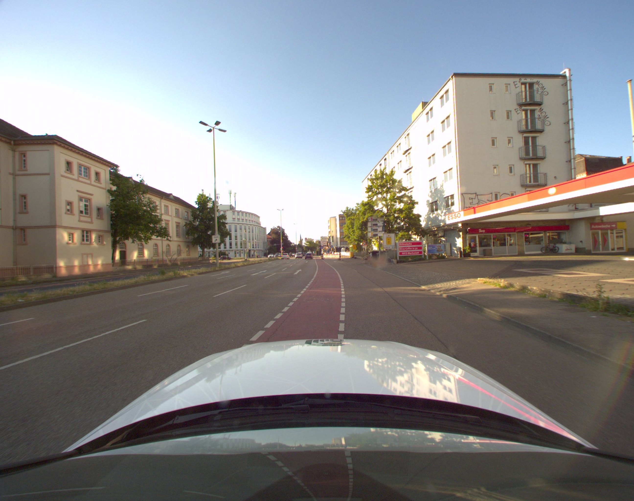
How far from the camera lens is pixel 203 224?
174 feet

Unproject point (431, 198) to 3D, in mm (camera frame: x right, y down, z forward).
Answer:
(13431, -6055, 28850)

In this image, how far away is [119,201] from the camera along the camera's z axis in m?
27.3

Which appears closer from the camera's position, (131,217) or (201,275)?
(201,275)

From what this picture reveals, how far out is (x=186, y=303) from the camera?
7360mm

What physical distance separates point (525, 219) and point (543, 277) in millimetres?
17791

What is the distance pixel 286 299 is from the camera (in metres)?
7.66

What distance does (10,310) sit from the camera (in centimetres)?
703

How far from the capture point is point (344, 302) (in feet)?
23.4

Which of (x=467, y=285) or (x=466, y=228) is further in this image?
(x=466, y=228)

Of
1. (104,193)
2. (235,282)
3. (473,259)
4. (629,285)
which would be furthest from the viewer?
(104,193)

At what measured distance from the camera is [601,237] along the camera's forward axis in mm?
23607

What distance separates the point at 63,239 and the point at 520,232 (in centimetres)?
4516

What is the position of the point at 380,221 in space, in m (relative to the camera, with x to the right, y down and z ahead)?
(6.61, -3.09, 26.53)

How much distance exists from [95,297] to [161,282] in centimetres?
496

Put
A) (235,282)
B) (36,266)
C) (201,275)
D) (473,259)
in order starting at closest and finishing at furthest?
(235,282) → (201,275) → (473,259) → (36,266)

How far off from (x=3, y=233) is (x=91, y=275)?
7093 mm

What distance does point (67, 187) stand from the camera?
23.6 m

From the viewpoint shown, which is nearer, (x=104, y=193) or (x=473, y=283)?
(x=473, y=283)

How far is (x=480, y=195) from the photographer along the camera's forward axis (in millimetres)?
23851

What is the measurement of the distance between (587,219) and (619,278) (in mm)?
22185

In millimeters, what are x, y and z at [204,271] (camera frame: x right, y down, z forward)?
(-9679, 1838, 19700)

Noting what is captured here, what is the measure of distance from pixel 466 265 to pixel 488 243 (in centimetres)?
1520
